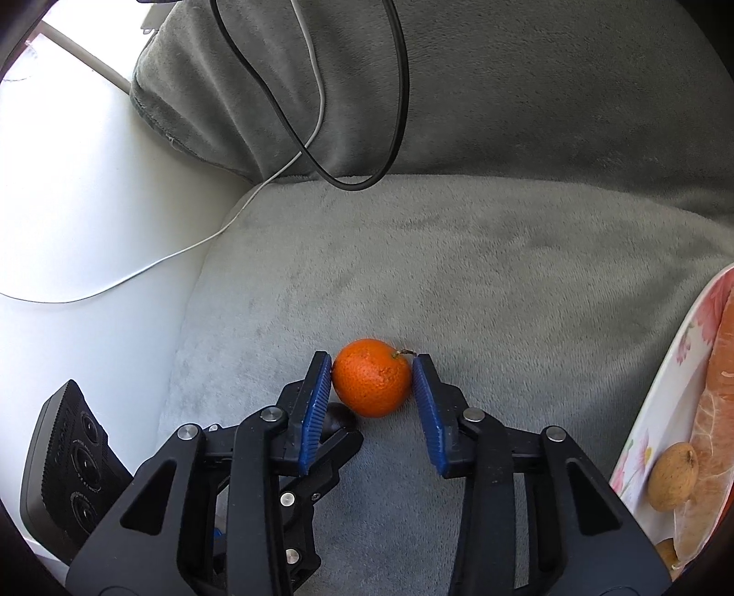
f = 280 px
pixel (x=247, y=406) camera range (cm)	17
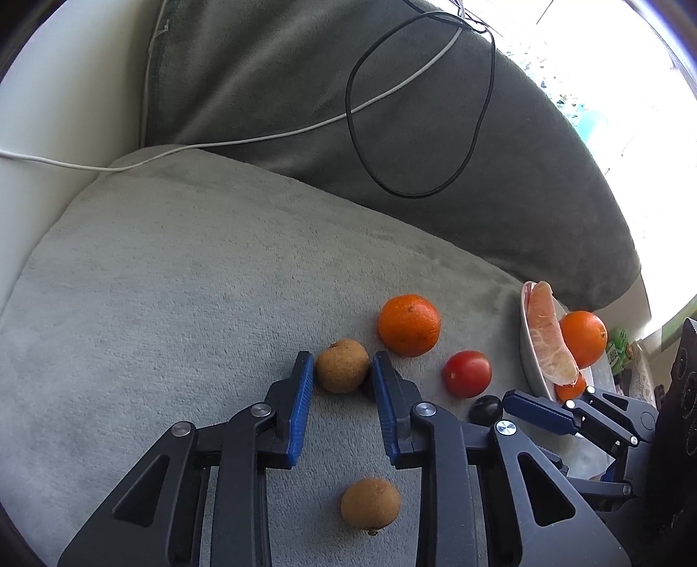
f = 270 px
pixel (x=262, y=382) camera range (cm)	11
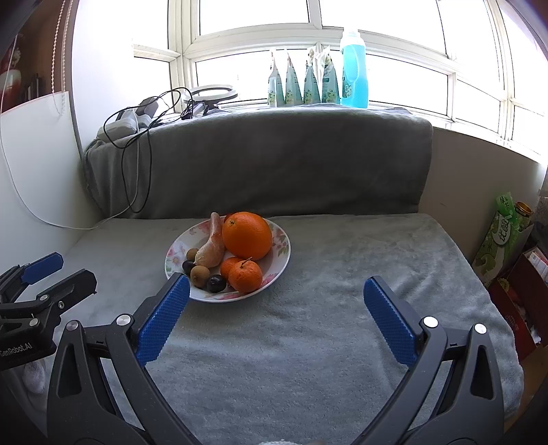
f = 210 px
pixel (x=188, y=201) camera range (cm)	42
